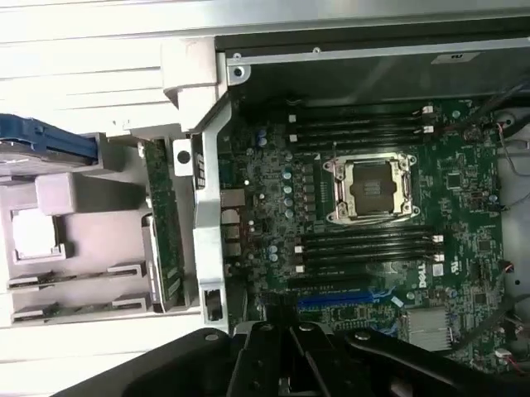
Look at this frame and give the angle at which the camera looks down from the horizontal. ~89 deg
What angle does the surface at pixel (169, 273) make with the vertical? ~3 deg
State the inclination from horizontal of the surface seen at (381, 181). ~0 deg
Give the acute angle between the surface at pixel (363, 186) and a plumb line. ~89 deg
